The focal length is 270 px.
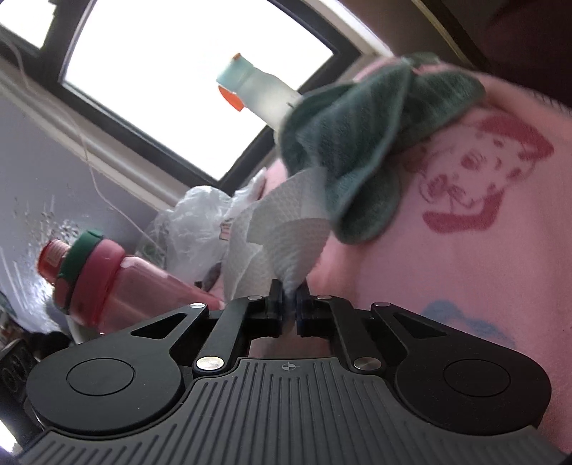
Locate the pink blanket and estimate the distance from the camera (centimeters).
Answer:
(465,233), 11.1 centimeters

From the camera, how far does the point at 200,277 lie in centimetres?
32.5

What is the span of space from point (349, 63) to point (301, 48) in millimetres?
103

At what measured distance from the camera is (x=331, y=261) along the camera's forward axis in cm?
19.1

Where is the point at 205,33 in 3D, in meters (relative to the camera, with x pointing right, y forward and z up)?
(-0.188, 0.441, 0.427)

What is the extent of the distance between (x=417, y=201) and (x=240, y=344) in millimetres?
131

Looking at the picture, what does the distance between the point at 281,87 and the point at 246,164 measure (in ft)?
1.00

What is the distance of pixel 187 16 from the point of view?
41.1 cm

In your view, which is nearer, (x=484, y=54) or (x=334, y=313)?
(x=334, y=313)

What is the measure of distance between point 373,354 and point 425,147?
0.514 feet

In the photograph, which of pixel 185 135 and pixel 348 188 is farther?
pixel 185 135

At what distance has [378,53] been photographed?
1.290ft

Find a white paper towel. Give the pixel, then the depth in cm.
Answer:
(286, 233), 12.4 cm

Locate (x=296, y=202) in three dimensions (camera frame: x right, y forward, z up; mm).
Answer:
(2, 129, 13)

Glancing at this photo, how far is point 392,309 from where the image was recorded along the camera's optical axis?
8.7 centimetres

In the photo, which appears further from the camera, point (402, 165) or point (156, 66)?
point (156, 66)

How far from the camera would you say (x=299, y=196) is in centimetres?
13.0

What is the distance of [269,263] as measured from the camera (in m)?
0.13

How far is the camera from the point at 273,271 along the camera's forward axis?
0.414 feet

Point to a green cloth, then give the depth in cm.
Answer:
[361, 150], 16.3 cm

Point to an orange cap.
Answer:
(231, 99)
